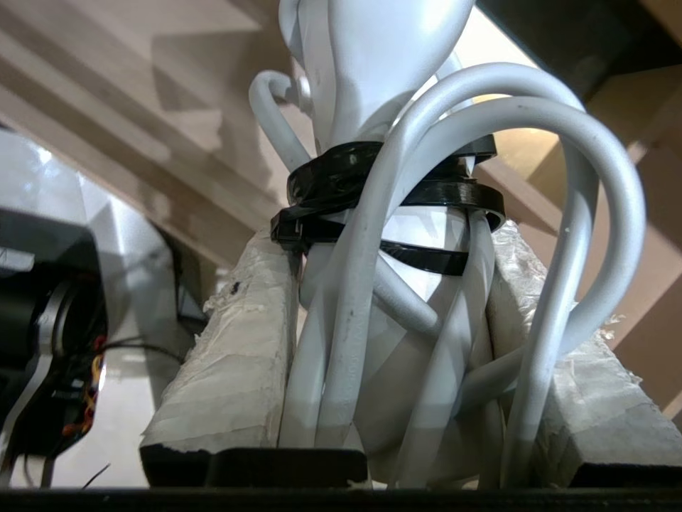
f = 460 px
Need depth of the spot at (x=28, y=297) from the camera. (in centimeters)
Approx. 61.0 cm.
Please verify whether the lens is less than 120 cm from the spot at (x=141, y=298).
Yes.
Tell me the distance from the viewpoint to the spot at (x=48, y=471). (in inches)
Approx. 24.3 in.
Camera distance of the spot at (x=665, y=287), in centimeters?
Approx. 51.4 cm.
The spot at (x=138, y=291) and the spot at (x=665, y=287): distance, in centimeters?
Approx. 63.2 cm.
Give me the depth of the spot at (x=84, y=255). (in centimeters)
Approx. 56.2 cm.
